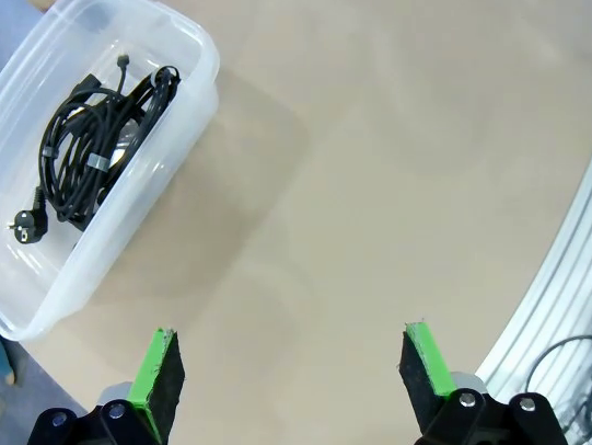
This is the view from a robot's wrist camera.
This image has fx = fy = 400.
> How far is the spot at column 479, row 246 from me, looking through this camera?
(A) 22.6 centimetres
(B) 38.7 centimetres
(B) 38.7 centimetres
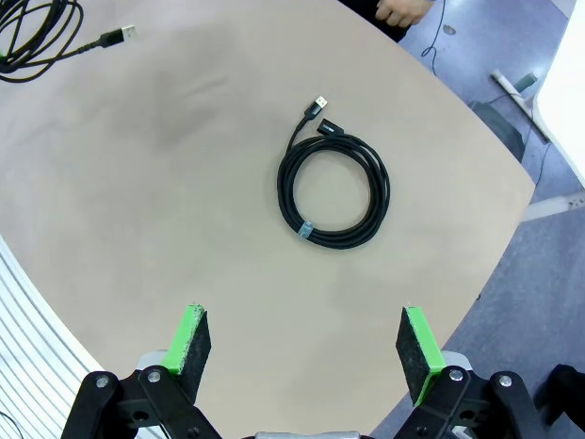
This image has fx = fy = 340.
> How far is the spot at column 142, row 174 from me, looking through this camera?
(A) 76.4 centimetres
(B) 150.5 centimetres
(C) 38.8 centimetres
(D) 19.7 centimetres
(C) 38.8 centimetres
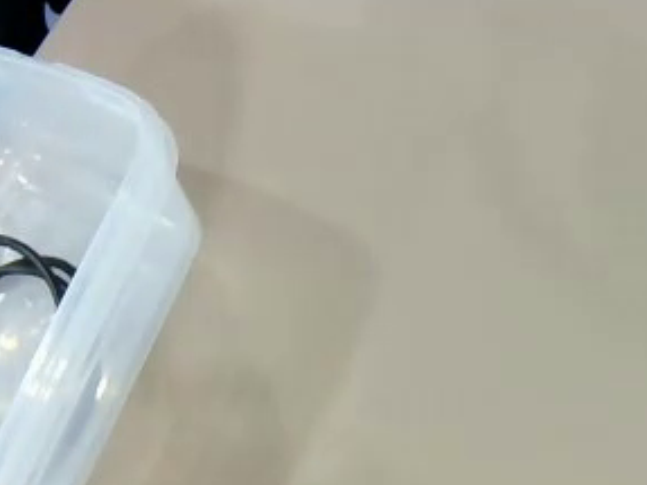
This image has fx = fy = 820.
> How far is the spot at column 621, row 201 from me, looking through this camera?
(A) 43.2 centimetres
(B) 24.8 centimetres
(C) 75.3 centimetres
(A) 43.2 centimetres
